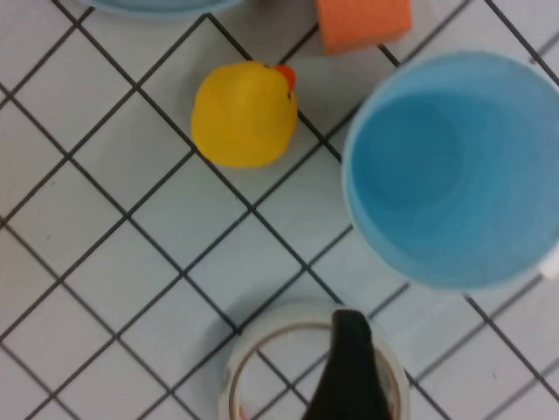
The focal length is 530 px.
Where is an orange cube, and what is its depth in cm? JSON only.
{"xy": [352, 24], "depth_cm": 23.8}
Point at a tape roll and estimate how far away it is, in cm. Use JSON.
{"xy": [288, 318], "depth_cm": 26.7}
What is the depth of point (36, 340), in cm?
29.1
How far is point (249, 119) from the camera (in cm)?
25.3
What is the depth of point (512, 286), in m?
0.279
